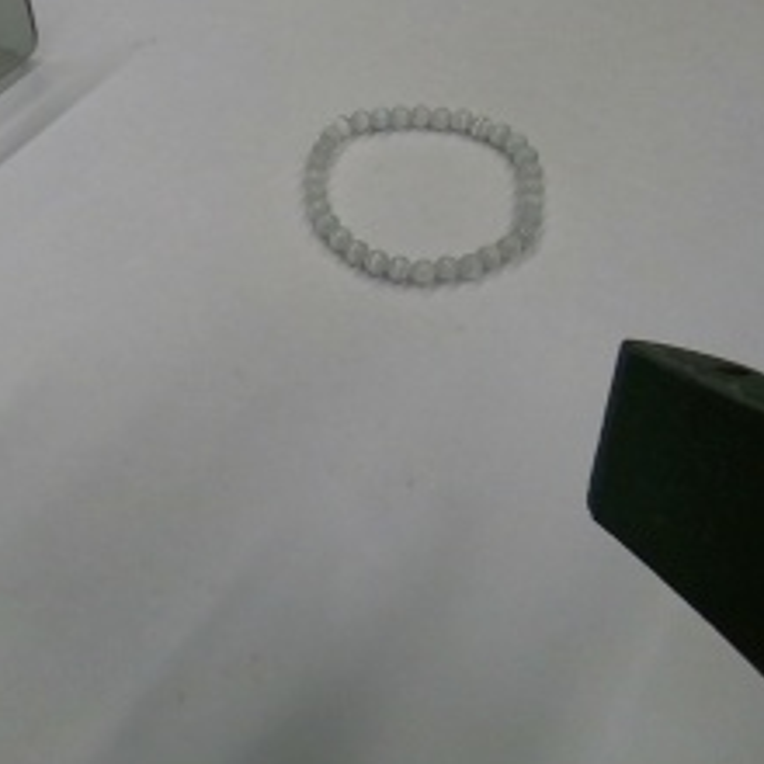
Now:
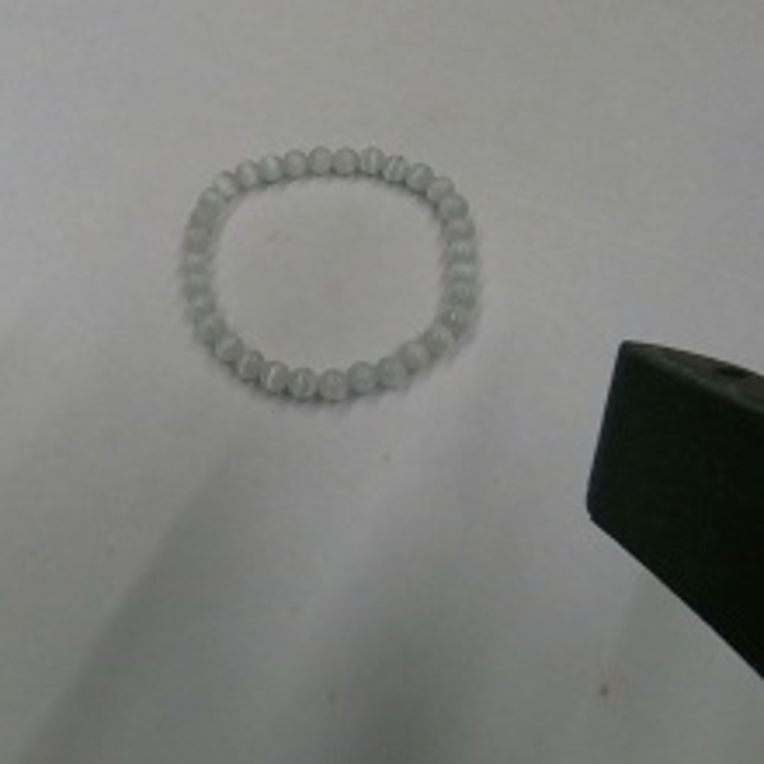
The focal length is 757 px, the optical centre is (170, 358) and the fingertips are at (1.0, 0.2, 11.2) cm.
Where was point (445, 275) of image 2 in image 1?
[516, 203]
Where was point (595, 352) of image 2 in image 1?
[633, 271]
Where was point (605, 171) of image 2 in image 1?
[653, 142]
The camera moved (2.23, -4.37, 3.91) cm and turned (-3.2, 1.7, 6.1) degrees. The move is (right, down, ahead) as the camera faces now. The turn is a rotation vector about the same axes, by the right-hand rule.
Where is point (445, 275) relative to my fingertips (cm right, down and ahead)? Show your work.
Match in image 1: (516, 203)
Lens distortion: small
With the camera's turn undone = (516, 203) rotated by (3.2, -1.7, -6.1) degrees = (473, 126)
Shift in y = 126 − 275 = -149 px
Pixels from centre = 126 − 358 = -232 px
Depth = (focal length × move down − pixels from centre × move ahead) / shift = (757 × (-4.37) − (-232) × 3.91) / (-149) = (-3308.09 − (-907.12)) / (-149) = -2400.97 / (-149) = 16.1 cm
Right of the camera = (x − centre x) × depth / focal length = (445 − 170) × 16.1 / 757 = 5.8 cm
Down from the camera = (y − centre y) × depth / focal length = (275 − 358) × 16.1 / 757 = -1.8 cm
From the fingertips = (right, down, depth) − fingertips = (5.8, -1.8, 16.1) − (1.0, 0.2, 11.2) = (4.8, -2.0, 4.9) cm
Between the fingers? no
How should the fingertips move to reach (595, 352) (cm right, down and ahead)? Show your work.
Match in image 1: (633, 271)
Lens distortion: small
With the camera's turn undone = (633, 271) rotated by (3.2, -1.7, -6.1) degrees = (593, 182)
Shift in y = 182 − 352 = -170 px
Pixels from centre = 182 − 358 = -176 px
Depth = (focal length × move down − pixels from centre × move ahead) / shift = (757 × (-4.37) − (-176) × 3.91) / (-170) = (-3308.09 − (-688.16)) / (-170) = -2619.93 / (-170) = 15.4 cm
Right of the camera = (x − centre x) × depth / focal length = (595 − 170) × 15.4 / 757 = 8.6 cm
Down from the camera = (y − centre y) × depth / focal length = (352 − 358) × 15.4 / 757 = -0.1 cm
From the fingertips = (right, down, depth) − fingertips = (8.6, -0.1, 15.4) − (1.0, 0.2, 11.2) = (7.6, -0.3, 4.2) cm
Between the fingers? no
